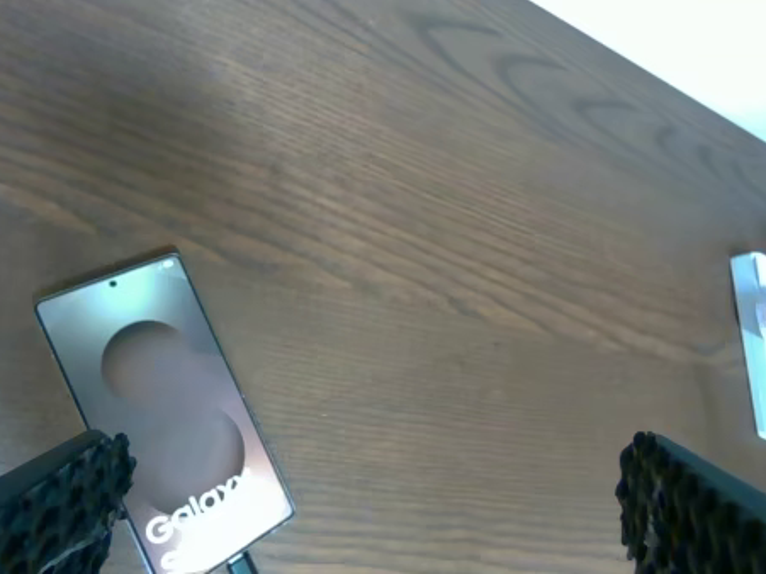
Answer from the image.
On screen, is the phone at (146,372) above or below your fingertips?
above

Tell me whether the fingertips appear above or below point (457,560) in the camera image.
above

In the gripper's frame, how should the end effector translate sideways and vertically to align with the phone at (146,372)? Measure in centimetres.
11.9 centimeters left, 10.2 centimeters down

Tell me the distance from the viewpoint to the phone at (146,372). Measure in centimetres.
28.6 centimeters

